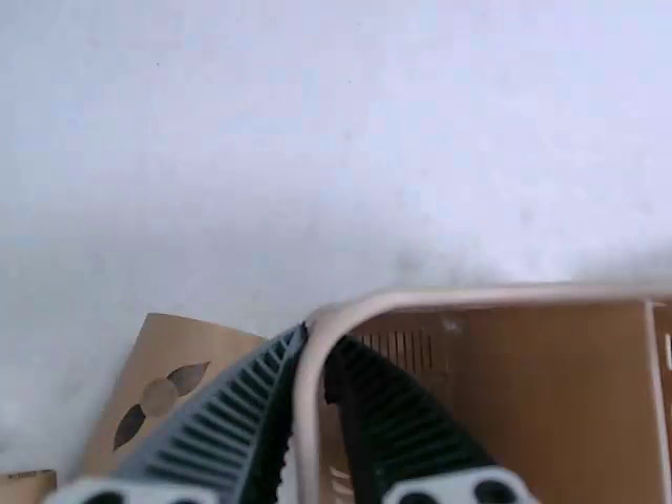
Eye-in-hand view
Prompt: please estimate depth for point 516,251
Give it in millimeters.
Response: approximately 226 millimeters

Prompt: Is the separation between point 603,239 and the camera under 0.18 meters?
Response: no

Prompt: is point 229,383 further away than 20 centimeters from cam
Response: no

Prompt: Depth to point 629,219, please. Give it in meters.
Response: approximately 0.232 meters

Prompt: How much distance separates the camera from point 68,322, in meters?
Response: approximately 0.209 meters

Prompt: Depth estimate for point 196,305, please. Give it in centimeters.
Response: approximately 21.4 centimeters

